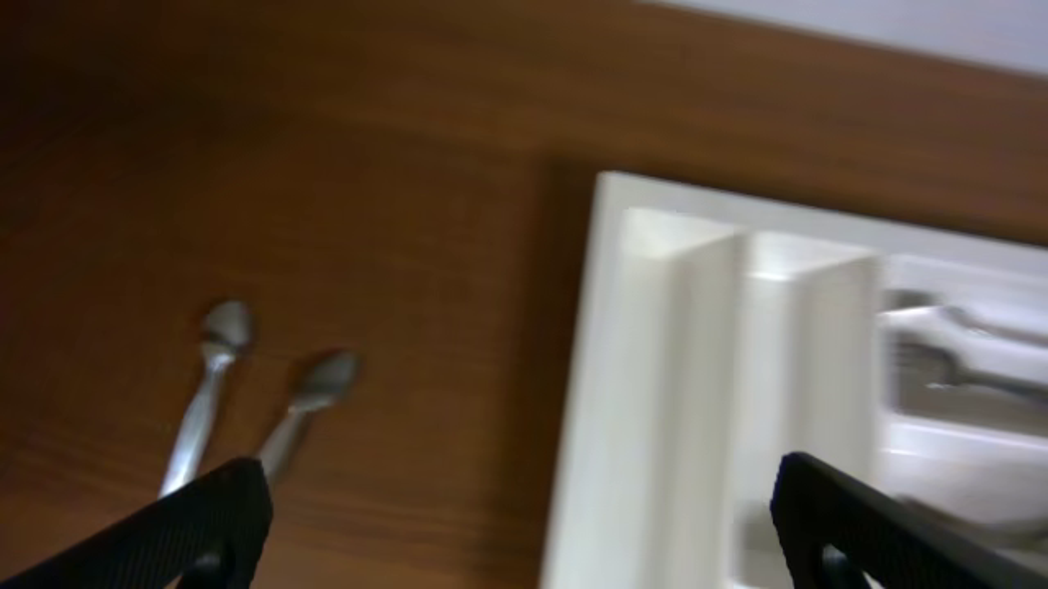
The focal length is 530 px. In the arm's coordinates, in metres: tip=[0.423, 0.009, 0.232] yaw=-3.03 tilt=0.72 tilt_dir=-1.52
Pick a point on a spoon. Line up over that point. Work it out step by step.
Spoon: pixel (226, 321)
Where the gripper would land: (502, 449)
Error right in the picture ≈ -0.178 m
Error up in the picture ≈ 0.077 m
Picture right, in the arm's axes = (cos(yaw), sin(yaw)) = (cos(-3.03), sin(-3.03)) = (-0.994, -0.111)
Picture up, in the arm's axes = (-sin(yaw), cos(yaw)) = (0.111, -0.994)
Move = error right · picture right + error up · picture up = -0.178 · (-0.994, -0.111) + 0.077 · (0.111, -0.994) = (0.185, -0.057) m
New position = tip + move = (0.423, 0.009) + (0.185, -0.057) = (0.608, -0.048) m
Length of the move = √(0.185² + (-0.057)²) = 0.194 m
Lined up already (within 0.02 m)? 0.194 ≥ 0.02, so no
